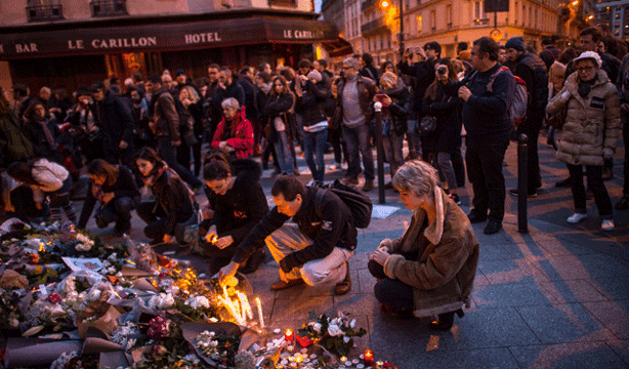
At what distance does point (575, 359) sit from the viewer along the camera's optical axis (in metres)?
2.89

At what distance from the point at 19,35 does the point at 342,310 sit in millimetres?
20332

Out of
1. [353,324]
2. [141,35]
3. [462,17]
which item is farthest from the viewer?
[462,17]

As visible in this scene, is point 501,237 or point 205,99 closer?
point 501,237

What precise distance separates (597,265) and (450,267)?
6.40 ft

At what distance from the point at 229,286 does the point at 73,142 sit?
7.31 metres

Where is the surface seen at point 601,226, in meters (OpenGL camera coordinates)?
(3.07, -0.44, -4.93)

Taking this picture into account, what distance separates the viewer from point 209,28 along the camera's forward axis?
1858 cm

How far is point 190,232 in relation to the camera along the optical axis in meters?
5.41

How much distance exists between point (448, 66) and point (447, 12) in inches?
1362

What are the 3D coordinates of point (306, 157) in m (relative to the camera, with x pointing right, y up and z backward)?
(-0.13, 0.46, -7.80)

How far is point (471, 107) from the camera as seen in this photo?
4.91m

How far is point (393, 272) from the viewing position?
3.26 m

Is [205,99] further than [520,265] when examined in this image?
Yes

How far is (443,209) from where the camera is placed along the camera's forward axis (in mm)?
3014

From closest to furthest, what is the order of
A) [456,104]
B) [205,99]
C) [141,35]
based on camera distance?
[456,104], [205,99], [141,35]

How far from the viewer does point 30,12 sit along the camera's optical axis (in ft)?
63.2

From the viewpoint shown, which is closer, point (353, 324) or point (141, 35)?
point (353, 324)

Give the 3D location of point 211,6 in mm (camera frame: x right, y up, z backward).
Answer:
(-4323, 7462, -19359)

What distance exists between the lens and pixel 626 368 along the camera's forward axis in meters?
2.76

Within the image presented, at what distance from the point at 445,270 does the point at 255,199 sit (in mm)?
2197

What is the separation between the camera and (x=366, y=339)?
3.32 meters

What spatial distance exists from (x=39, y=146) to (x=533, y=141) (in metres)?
8.05
